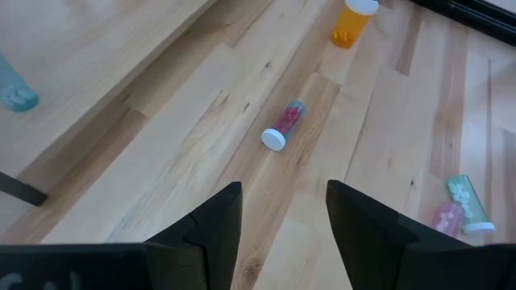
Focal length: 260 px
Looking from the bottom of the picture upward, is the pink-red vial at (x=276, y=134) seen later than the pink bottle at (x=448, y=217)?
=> Yes.
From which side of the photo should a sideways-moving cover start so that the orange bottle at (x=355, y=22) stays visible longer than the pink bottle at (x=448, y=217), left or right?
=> Right.
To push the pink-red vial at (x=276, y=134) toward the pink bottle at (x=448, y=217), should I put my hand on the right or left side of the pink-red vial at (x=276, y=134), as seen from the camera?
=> Left.
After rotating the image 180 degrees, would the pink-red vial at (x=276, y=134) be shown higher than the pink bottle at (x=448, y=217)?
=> No.
